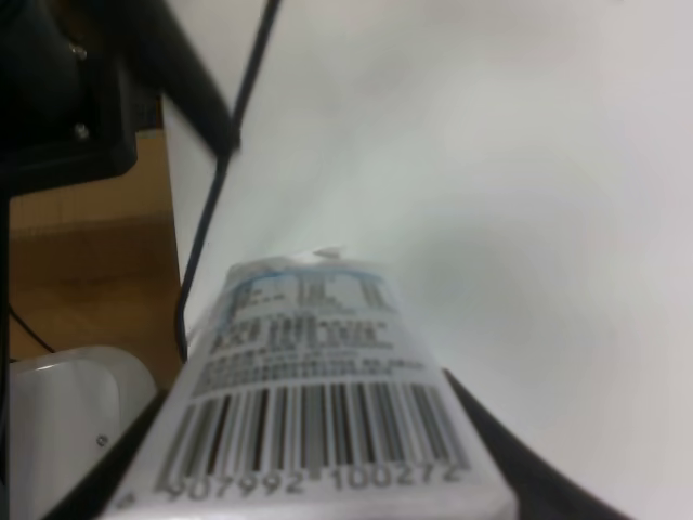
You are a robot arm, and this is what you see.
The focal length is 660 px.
Q: How far is the spot at pixel (533, 404) from where the picture was taken? I need it in mm. Roughly is fine. Tell me briefly.
A: Maybe 373 millimetres.
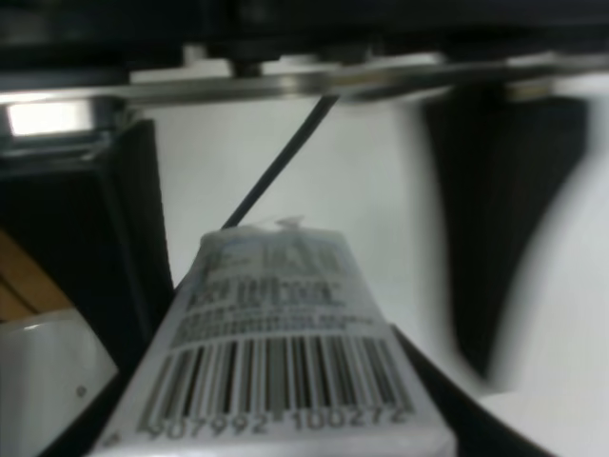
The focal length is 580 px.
Q: How far is the spot at pixel (553, 290) from where the picture was taken? I need it in mm. Roughly is fine. Tell me briefly.
A: Maybe 393 millimetres.
